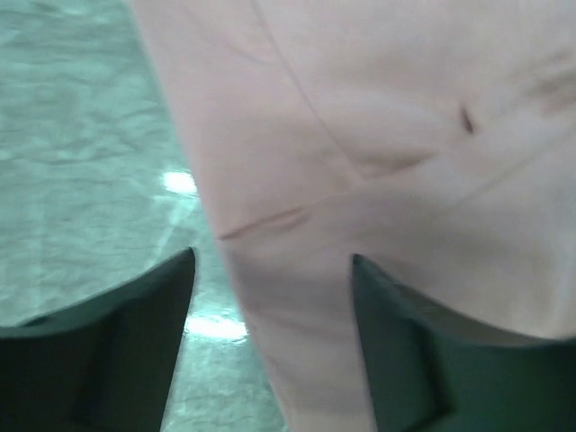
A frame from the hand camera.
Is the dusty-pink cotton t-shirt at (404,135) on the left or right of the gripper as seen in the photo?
right

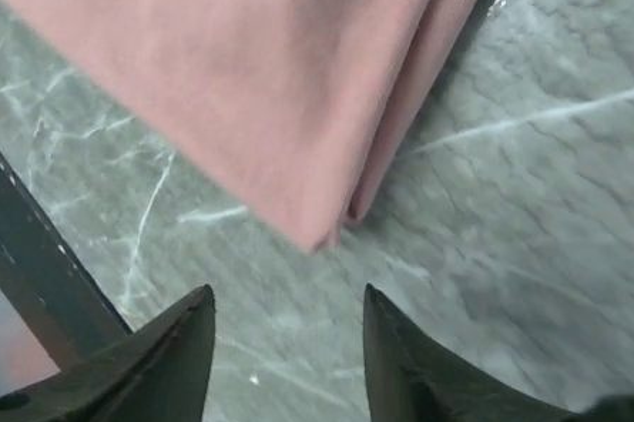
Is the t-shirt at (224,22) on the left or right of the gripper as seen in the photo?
left

